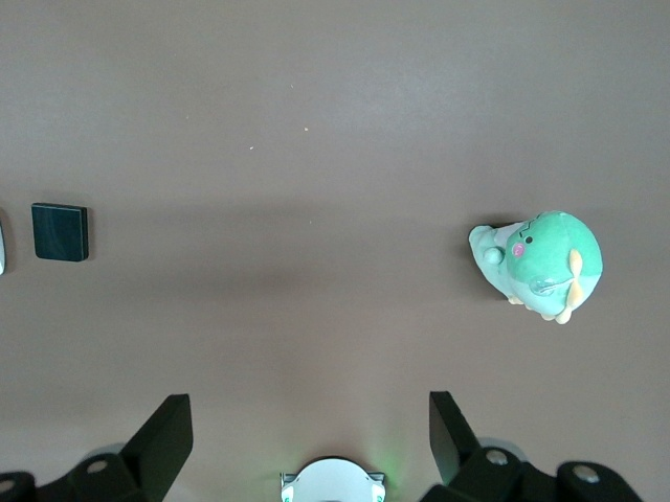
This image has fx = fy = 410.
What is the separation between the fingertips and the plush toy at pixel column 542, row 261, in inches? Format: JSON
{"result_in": 15.1}
